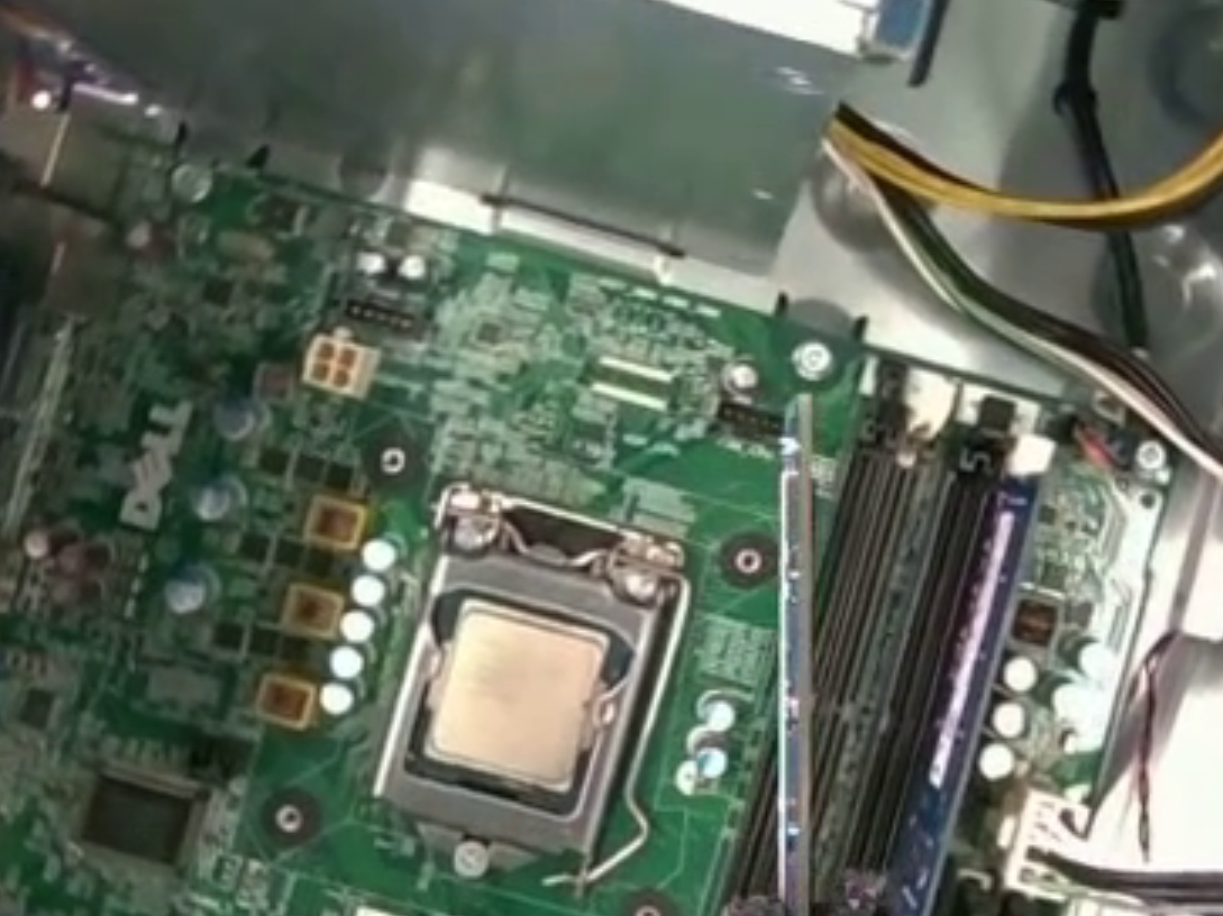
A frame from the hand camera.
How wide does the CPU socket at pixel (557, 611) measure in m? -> 0.050 m
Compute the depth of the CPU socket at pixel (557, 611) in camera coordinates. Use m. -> 0.267 m
